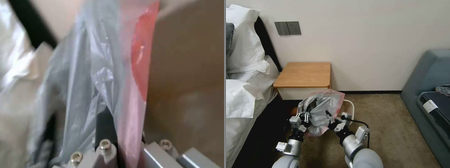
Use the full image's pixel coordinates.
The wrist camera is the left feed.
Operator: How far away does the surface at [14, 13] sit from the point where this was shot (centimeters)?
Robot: around 63.3cm
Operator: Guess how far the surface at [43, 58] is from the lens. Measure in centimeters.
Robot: around 67.7cm
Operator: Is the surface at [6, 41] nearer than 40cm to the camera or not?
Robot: no
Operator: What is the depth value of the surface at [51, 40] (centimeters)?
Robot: around 75.1cm
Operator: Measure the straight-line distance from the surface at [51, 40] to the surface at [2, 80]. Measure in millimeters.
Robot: around 262mm
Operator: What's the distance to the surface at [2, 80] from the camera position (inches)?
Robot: around 23.2in
